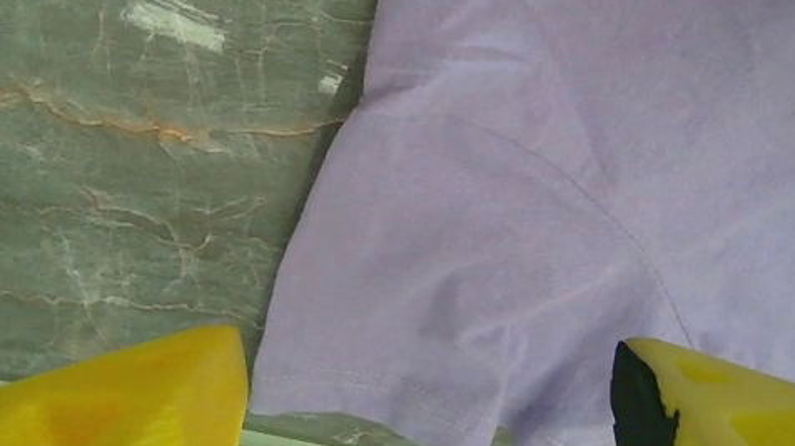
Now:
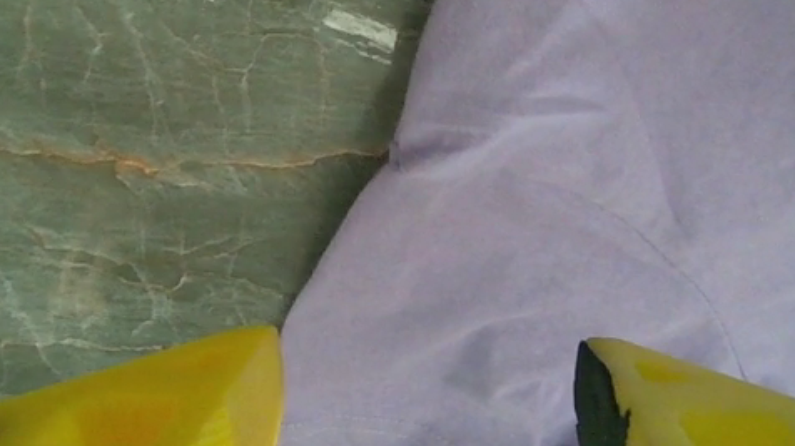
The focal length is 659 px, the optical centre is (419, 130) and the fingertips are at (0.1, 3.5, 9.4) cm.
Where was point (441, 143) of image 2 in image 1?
[395, 84]
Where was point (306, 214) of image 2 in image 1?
[307, 176]
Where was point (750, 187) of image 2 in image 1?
[658, 136]
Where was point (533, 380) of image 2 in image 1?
[495, 324]
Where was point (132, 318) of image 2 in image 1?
[165, 276]
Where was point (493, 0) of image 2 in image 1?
out of view
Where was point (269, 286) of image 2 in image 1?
[278, 245]
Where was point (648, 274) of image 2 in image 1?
[584, 220]
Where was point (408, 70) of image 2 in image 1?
[370, 31]
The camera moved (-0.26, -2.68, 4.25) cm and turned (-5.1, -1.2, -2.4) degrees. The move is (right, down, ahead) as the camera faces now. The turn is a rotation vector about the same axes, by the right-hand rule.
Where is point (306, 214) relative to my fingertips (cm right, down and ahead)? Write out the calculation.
Same point in image 1: (307, 176)
Lens distortion: small
Corrected for the turn = (307, 176) rotated by (5.1, 1.2, 2.4) degrees = (321, 113)
Parallax in y = 113 − 214 = -101 px
Pixels from centre = 113 − 130 = -17 px
Depth = (focal length × move down − pixels from centre × move ahead) / parallax = (659 × (-2.68) − (-17) × 4.25) / (-101) = (-1766.12 − (-72.25)) / (-101) = -1693.87 / (-101) = 16.8 cm
Right of the camera = (x − centre x) × depth / focal length = (306 − 419) × 16.8 / 659 = -2.9 cm
Down from the camera = (y − centre y) × depth / focal length = (214 − 130) × 16.8 / 659 = 2.1 cm
From the fingertips = (right, down, depth) − fingertips = (-2.9, 2.1, 16.8) − (0.1, 3.5, 9.4) = (-3.0, -1.4, 7.4) cm
Between the fingers? no
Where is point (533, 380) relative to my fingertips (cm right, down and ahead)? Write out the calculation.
Same point in image 1: (495, 324)
Lens distortion: small
Corrected for the turn = (495, 324) rotated by (5.1, 1.2, 2.4) degrees = (500, 265)
Parallax in y = 265 − 380 = -115 px
Pixels from centre = 265 − 130 = 135 px
Depth = (focal length × move down − pixels from centre × move ahead) / parallax = (659 × (-2.68) − 135 × 4.25) / (-115) = (-1766.12 − 573.75) / (-115) = -2339.87 / (-115) = 20.3 cm
Right of the camera = (x − centre x) × depth / focal length = (533 − 419) × 20.3 / 659 = 3.5 cm
Down from the camera = (y − centre y) × depth / focal length = (380 − 130) × 20.3 / 659 = 7.7 cm
From the fingertips = (right, down, depth) − fingertips = (3.5, 7.7, 20.3) − (0.1, 3.5, 9.4) = (3.4, 4.2, 10.9) cm
Between the fingers? no
